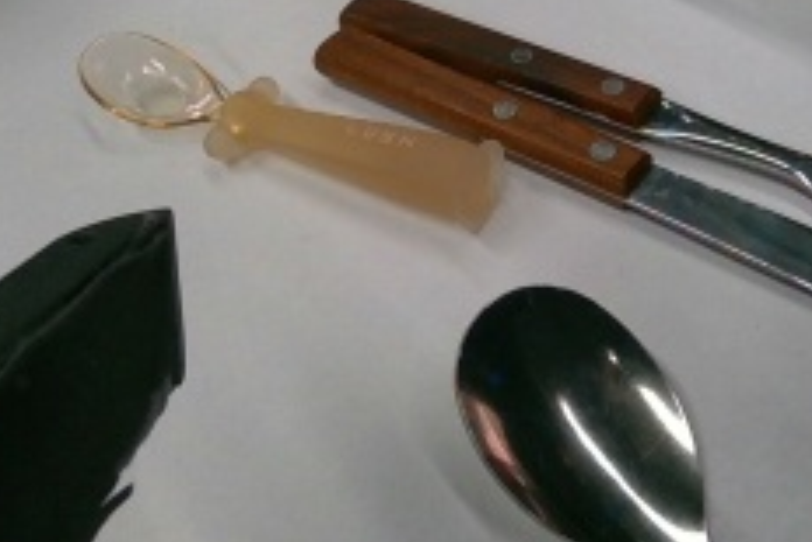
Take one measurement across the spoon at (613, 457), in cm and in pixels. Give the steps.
Real span ≈ 3.1 cm
Opposite edges: (541, 520), (680, 401)
Span in pixels = √((680 - 541)² + (520 - 401)²) = 183 px
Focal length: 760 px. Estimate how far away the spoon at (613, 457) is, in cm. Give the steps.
Depth = focal length × real span / span in pixels = 760 × 3.1 / 183 = 12.9 cm
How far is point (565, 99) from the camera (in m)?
0.188
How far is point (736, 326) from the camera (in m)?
0.147
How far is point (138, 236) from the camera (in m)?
0.078
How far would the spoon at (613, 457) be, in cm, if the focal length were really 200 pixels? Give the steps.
Depth = focal length × real span / span in pixels = 200 × 3.1 / 183 = 3.4 cm
